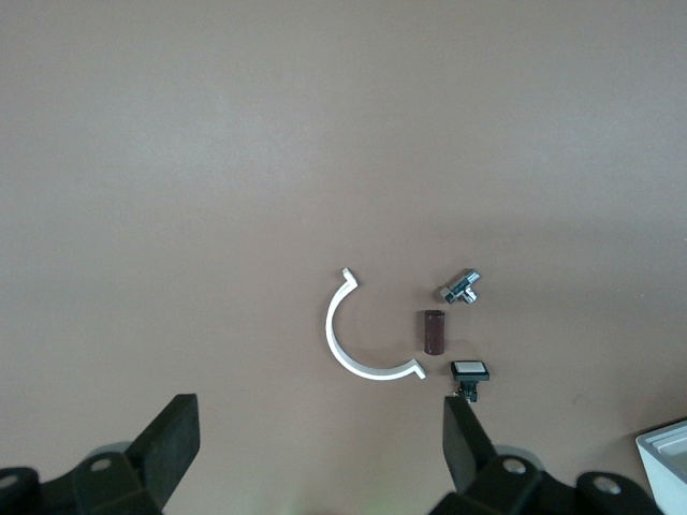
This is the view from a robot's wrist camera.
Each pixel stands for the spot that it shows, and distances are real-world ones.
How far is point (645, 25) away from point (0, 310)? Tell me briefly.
Straight-line distance, point (645, 25) to point (0, 310): 100.6cm.
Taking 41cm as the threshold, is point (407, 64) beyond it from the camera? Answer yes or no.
yes
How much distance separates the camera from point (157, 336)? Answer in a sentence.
Relative to the camera, point (157, 336) sits at a depth of 64.1cm.
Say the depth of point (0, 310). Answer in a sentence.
From where the picture was taken, point (0, 310) is about 64.0cm away.
